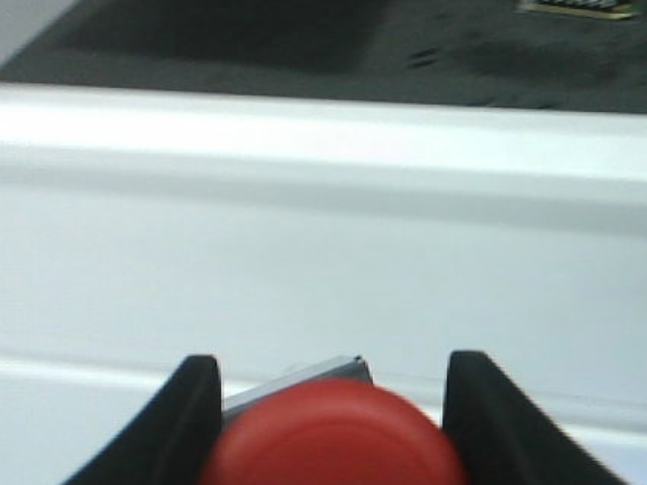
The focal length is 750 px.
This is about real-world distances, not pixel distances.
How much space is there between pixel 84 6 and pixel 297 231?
38.1cm

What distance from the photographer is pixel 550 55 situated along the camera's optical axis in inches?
22.98

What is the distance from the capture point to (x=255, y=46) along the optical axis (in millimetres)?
626

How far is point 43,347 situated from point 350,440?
22.76 inches

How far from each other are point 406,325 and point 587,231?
144 millimetres

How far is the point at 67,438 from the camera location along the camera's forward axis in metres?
0.709

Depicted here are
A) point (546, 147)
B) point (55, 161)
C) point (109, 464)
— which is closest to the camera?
point (109, 464)

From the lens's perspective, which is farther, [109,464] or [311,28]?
[311,28]

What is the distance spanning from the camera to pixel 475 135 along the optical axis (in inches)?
17.79

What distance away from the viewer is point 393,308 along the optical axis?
0.522m

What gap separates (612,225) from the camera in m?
0.442

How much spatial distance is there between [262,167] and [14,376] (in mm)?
346

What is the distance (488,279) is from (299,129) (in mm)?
157

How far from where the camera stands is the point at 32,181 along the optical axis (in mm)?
503

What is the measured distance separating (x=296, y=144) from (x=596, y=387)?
0.276 meters

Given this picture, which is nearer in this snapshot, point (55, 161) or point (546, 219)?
point (546, 219)

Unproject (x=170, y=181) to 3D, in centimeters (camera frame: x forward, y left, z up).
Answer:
(48.2, 9.8, 4.0)

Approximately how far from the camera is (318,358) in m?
0.571

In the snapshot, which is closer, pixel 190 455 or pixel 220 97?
pixel 190 455

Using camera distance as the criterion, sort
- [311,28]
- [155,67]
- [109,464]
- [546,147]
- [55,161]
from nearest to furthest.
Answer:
[109,464] < [546,147] < [55,161] < [155,67] < [311,28]

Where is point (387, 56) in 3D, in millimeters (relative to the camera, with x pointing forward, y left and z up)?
(595, -51, 149)

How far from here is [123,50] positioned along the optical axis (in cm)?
63.1

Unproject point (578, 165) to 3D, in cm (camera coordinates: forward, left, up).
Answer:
(42.7, -14.6, 4.4)
